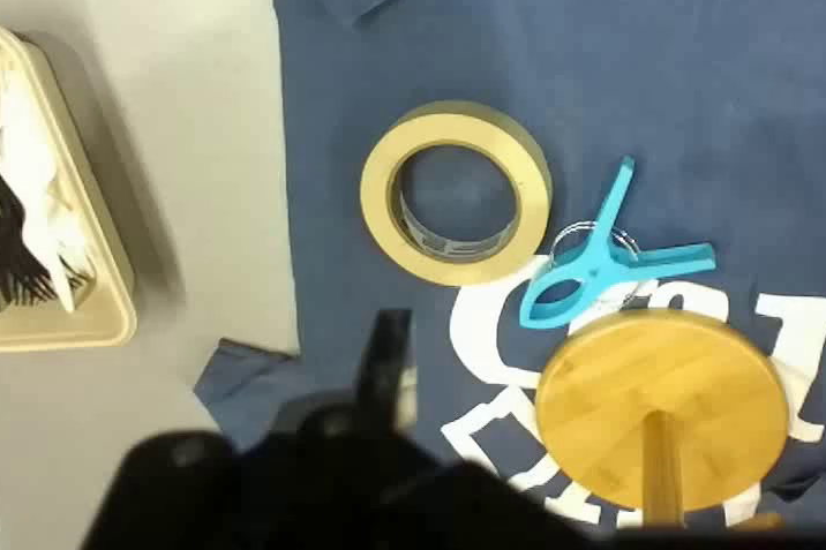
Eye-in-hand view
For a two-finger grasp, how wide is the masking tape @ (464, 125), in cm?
11.6 cm.
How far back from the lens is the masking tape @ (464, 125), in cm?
47.8 cm.
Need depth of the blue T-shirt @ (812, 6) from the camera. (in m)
0.436 m.
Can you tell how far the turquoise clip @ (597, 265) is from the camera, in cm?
50.1 cm.
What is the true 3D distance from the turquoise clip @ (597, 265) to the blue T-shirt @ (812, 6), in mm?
182 mm.
